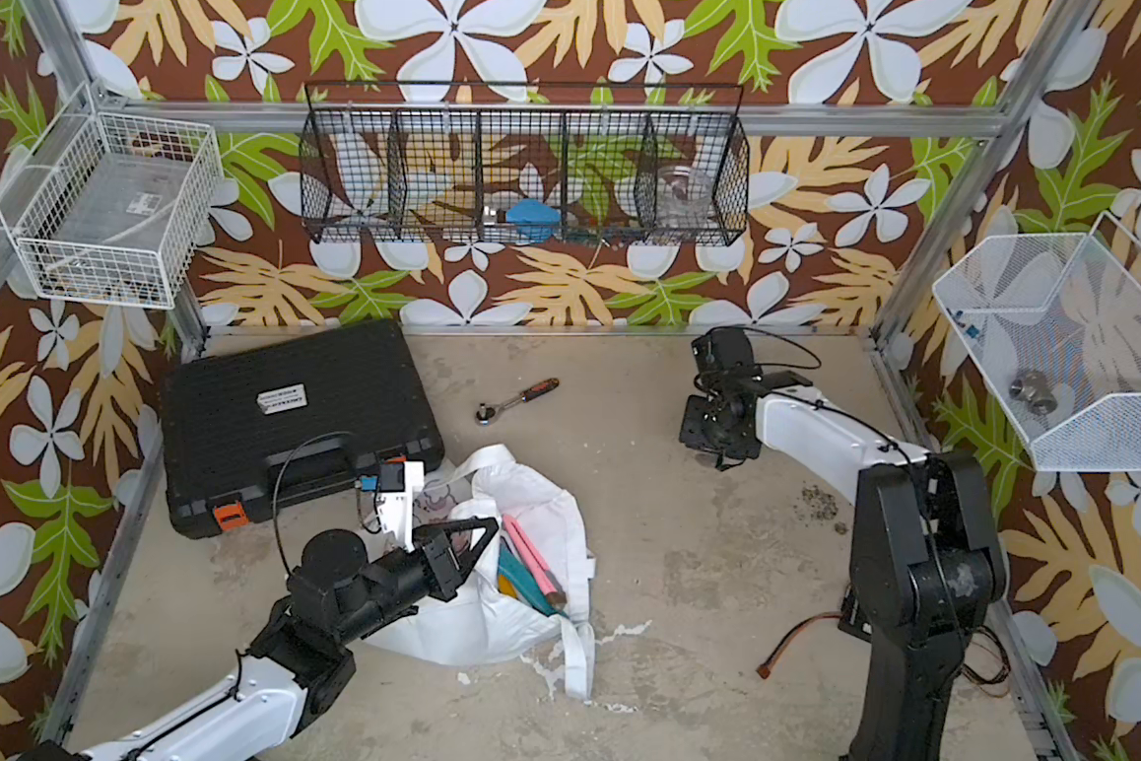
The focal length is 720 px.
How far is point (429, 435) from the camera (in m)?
1.01
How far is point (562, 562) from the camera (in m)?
0.94
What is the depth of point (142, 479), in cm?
110.3
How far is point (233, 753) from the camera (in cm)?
53.9
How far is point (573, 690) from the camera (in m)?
0.80
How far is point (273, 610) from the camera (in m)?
0.66
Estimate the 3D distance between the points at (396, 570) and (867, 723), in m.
0.45
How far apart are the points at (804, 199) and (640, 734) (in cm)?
78.1
